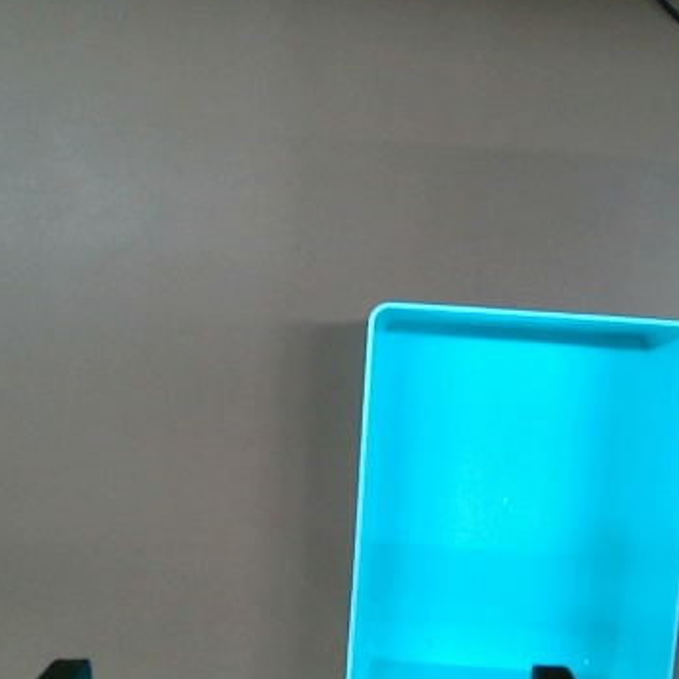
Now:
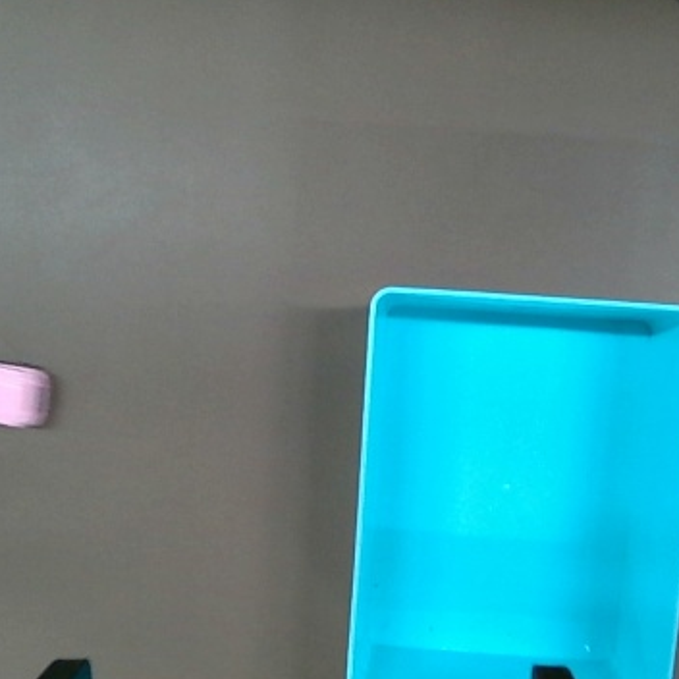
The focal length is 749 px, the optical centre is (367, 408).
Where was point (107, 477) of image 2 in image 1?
[106, 491]
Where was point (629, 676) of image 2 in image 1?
out of view
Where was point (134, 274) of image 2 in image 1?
[134, 289]
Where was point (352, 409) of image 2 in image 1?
[350, 423]
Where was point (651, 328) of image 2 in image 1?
[647, 343]
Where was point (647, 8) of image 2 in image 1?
[641, 28]
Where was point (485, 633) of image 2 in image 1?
[483, 647]
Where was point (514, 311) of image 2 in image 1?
[511, 326]
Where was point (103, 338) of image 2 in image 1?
[103, 353]
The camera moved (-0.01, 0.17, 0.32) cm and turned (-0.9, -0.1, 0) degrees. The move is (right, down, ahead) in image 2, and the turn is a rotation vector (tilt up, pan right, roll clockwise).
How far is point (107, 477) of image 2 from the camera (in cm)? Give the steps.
Same point in image 1: (106, 491)
Lens distortion: small
Without the rotation = (106, 491) rotated by (0.9, 0.1, 0) degrees = (108, 479)
Disparity in y = 479 - 477 = 2 px, too small to triangulate
Depth by eye ≈ 64.7 cm
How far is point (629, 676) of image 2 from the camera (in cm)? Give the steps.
Same point in image 1: out of view, so can't triangulate
Depth by eye ≈ 61.3 cm
